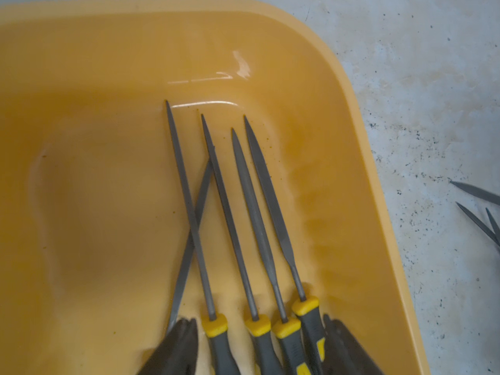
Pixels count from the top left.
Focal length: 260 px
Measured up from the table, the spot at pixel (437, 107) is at 0 inches.
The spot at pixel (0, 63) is 2 inches above the table.
